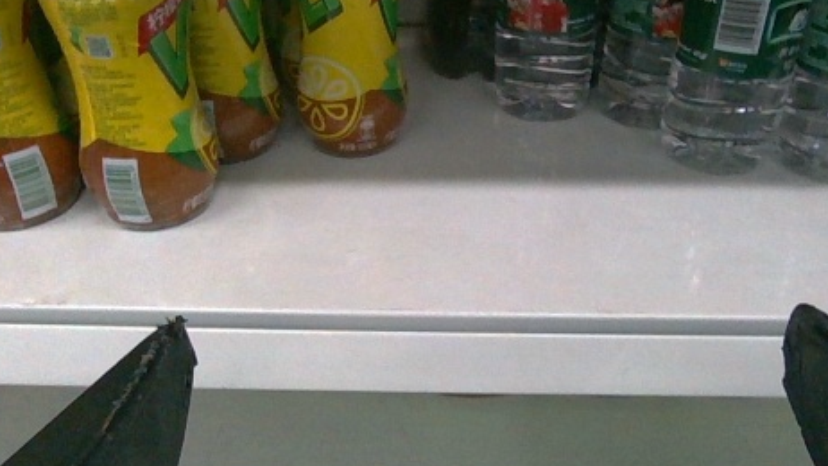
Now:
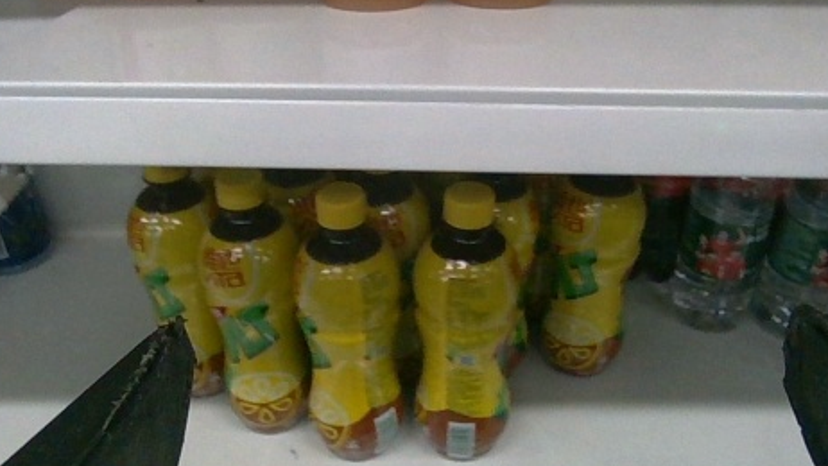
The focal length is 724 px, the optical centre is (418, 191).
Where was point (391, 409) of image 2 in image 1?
[33, 148]
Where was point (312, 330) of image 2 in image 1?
out of view
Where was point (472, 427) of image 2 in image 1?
[133, 166]
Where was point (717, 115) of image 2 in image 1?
out of view
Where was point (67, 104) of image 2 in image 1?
out of view
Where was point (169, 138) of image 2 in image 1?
out of view
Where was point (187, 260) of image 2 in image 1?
out of view
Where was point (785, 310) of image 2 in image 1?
[629, 84]
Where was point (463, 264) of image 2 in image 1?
out of view
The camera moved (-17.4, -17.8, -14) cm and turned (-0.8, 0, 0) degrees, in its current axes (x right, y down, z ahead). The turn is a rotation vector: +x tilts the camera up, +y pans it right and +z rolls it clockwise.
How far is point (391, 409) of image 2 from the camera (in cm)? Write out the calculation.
Same point in image 1: (33, 148)
Lens distortion: small
Corrected for the turn = (33, 148) rotated by (0.8, 0, 0) degrees = (33, 138)
Disparity in x = 33 - 391 = -358 px
Pixels from centre = 33 - 418 = -385 px
Depth = (focal length * move right - pixels from centre * move ahead) / disparity = (724 * (-17.4) - (-385) * (-14)) / (-358) = (-12597.6 - 5390) / (-358) = -17987.6 / (-358) = 50.2 cm
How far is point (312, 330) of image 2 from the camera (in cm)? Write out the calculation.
Same point in image 1: out of view, so can't triangulate
Depth by eye ~ 45.4 cm
